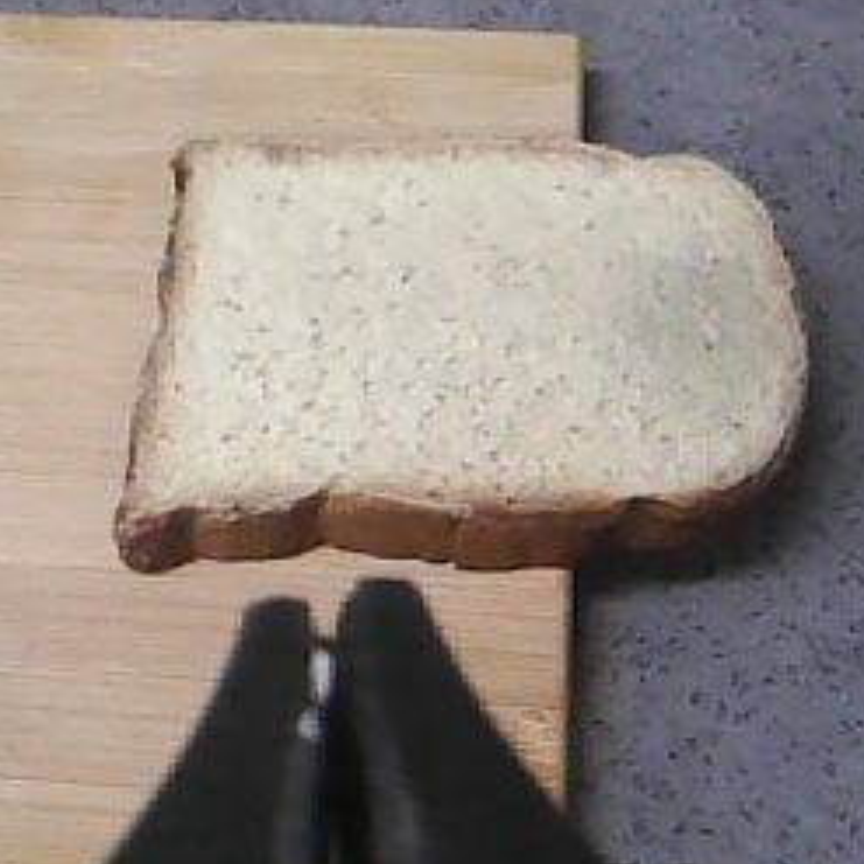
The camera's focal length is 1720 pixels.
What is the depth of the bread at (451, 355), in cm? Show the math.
True span ≈ 13.7 cm
Endpoints: (148, 355), (806, 355)
Span in pixels = 806 − 148 = 658 px
Depth = focal length × true span ÷ span in pixels = 1720 × 13.7 ÷ 658 = 35.8 cm
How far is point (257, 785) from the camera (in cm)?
8.7
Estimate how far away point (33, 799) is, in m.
0.317
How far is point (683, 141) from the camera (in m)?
0.448
